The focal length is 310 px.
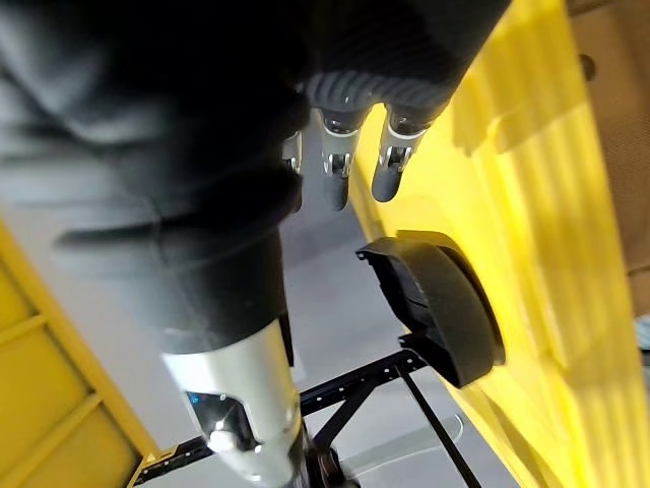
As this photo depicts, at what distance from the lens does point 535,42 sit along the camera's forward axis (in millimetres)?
138

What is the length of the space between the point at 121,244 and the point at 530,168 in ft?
0.579

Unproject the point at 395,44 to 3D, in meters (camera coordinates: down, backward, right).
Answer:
(-0.050, -0.073, 0.019)

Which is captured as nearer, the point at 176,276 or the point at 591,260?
the point at 176,276

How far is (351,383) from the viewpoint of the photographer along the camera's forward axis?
714 mm

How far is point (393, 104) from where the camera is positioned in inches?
4.01

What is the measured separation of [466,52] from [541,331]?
174mm

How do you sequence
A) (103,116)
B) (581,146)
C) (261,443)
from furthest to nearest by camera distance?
(581,146), (261,443), (103,116)

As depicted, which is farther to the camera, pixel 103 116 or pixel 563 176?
pixel 563 176

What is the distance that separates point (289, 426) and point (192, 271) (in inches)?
2.87

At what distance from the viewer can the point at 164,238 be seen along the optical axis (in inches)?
2.45

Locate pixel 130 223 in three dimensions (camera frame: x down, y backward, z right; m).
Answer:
(-0.006, -0.060, -0.035)

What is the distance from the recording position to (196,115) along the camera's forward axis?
51 mm

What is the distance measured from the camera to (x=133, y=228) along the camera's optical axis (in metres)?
0.060

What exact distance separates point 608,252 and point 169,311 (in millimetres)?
212

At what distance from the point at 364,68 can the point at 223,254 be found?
5.8 cm

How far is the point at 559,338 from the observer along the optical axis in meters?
0.178

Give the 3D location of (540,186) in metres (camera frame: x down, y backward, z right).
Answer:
(-0.035, -0.155, 0.114)

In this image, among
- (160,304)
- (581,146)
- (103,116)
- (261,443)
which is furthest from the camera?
(581,146)

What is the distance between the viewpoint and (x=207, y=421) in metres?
0.097

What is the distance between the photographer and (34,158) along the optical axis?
0.049 meters

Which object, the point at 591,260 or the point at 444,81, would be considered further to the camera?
the point at 591,260

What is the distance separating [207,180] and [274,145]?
1.5 cm
